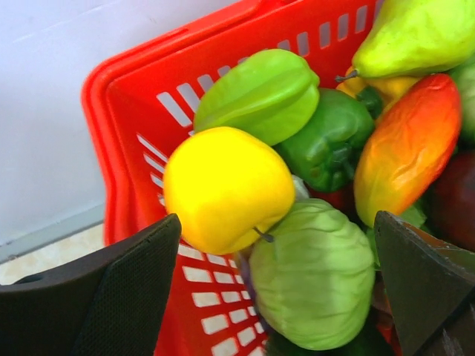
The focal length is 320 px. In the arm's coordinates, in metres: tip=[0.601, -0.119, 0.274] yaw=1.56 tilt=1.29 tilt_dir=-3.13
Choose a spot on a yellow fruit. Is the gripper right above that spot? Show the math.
Yellow fruit: pixel (226, 189)
Where the gripper would land: (287, 243)
Gap right in the image ≈ -0.030 m
Gap up in the image ≈ 0.023 m
Image right, in the arm's axes = (cos(yaw), sin(yaw)) = (cos(1.56), sin(1.56)) = (0.011, 1.000)
Image up, in the arm's axes = (-sin(yaw), cos(yaw)) = (-1.000, 0.011)
Move = gap right * image right + gap up * image up = -0.030 * (0.011, 1.000) + 0.023 * (-1.000, 0.011) = (-0.023, -0.030) m
Goal = tip + move = (0.601, -0.119) + (-0.023, -0.030) = (0.578, -0.149) m
Length of the move = sqrt((-0.023)^2 + (-0.030)^2) = 0.038 m
Lined up (within 0.02 m)? 0.038 >= 0.02, so no
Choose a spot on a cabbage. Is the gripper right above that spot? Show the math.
Cabbage: pixel (312, 274)
Where the gripper would land: (287, 243)
Gap right in the image ≈ 0.014 m
Gap up in the image ≈ -0.019 m
Image right, in the arm's axes = (cos(yaw), sin(yaw)) = (cos(1.56), sin(1.56)) = (0.011, 1.000)
Image up, in the arm's axes = (-sin(yaw), cos(yaw)) = (-1.000, 0.011)
Move = gap right * image right + gap up * image up = 0.014 * (0.011, 1.000) + (-0.019) * (-1.000, 0.011) = (0.019, 0.014) m
Goal = tip + move = (0.601, -0.119) + (0.019, 0.014) = (0.620, -0.105) m
Length of the move = sqrt(0.019^2 + 0.014^2) = 0.024 m
Lined up (within 0.02 m)? 0.024 >= 0.02, so no
